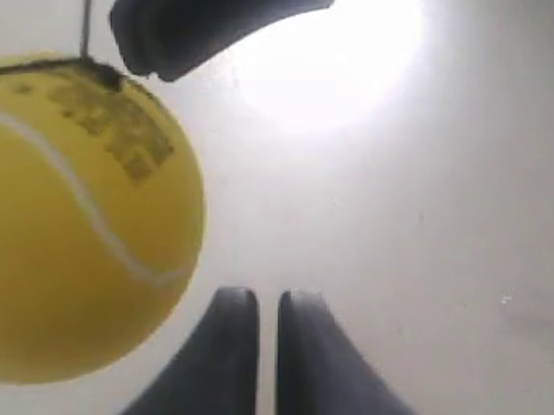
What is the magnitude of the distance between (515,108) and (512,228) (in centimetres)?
12.8

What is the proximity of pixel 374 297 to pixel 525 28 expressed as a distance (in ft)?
1.121

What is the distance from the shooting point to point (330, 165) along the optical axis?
44.1 cm

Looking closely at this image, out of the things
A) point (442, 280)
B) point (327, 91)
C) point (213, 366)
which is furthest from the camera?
point (327, 91)

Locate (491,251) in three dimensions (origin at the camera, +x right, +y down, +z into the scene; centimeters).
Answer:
(10.8, 2.2, 40.7)

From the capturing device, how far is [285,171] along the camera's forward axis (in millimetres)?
429

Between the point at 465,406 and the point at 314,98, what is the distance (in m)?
0.223

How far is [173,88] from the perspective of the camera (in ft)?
1.551

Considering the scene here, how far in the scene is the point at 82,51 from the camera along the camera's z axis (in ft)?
1.537

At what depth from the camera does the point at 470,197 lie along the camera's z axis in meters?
0.439

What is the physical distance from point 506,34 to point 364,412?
567 millimetres

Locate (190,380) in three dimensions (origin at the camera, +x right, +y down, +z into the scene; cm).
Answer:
(-0.9, 1.9, 8.8)

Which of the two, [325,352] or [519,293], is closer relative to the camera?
[325,352]

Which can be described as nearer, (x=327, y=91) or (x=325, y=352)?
(x=325, y=352)

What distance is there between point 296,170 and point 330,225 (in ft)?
0.148

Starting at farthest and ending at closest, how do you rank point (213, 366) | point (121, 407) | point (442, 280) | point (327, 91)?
1. point (327, 91)
2. point (442, 280)
3. point (121, 407)
4. point (213, 366)

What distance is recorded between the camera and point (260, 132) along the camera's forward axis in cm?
45.4

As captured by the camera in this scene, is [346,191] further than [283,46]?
No

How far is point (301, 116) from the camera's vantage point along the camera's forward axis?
1.554 ft

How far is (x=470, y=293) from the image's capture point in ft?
1.253

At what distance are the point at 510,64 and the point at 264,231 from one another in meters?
0.275

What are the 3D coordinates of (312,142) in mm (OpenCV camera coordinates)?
(20, -37, 454)

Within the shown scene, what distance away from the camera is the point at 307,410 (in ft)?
0.270
